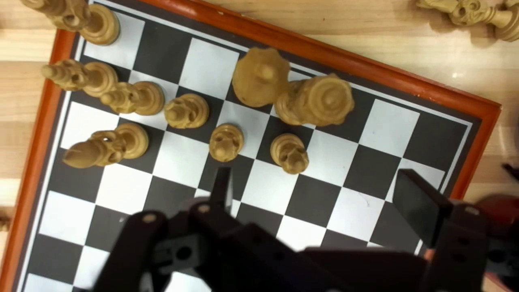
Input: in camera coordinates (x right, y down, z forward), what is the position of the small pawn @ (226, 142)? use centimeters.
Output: -2.5, -0.3, 21.6
